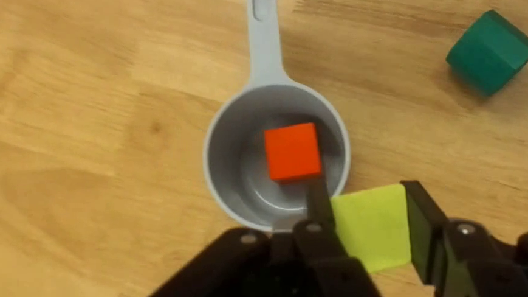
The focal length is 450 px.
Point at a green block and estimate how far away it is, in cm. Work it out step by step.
Pixel: (494, 50)
Edges: (465, 32), (515, 74)
Apparent span = √((515 - 465)² + (74 - 32)²) = 65 px
Real span ≈ 3.7 cm
Distance from the camera = focal length · real span / apparent span = 450 · 3.7 / 65 = 25.6 cm
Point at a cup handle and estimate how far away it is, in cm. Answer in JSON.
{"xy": [267, 68], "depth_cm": 26.1}
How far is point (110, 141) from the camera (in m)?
0.339
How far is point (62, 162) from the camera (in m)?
0.344
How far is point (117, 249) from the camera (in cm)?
32.5
